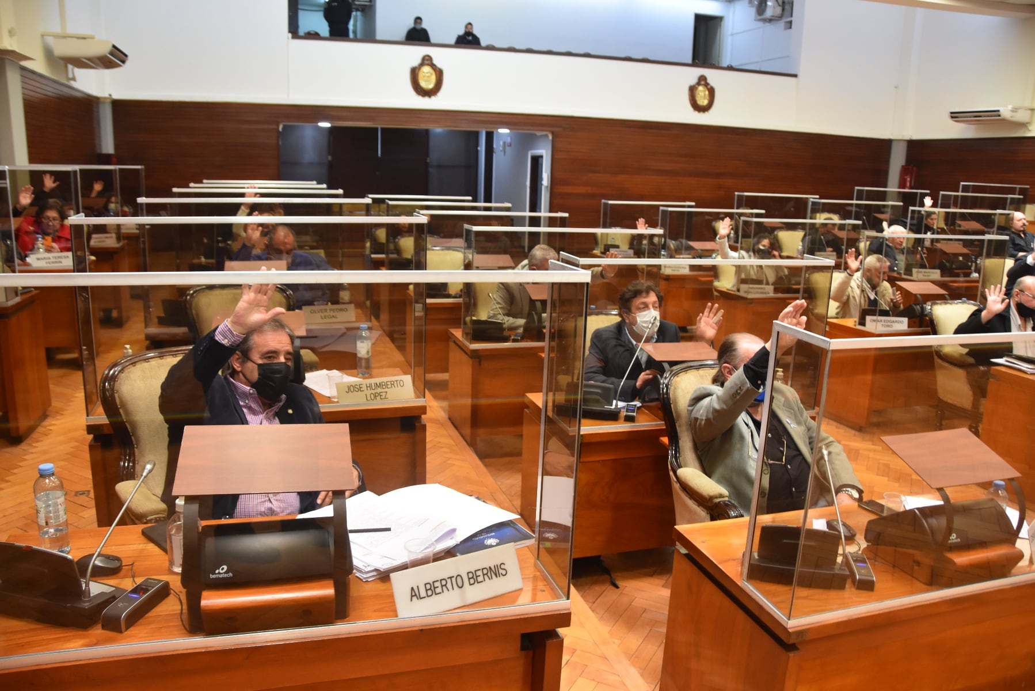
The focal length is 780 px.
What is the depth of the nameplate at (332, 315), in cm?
211.5
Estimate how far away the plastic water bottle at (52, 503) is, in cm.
153.6
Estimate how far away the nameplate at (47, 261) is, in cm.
516.8
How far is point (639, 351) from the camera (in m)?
3.322
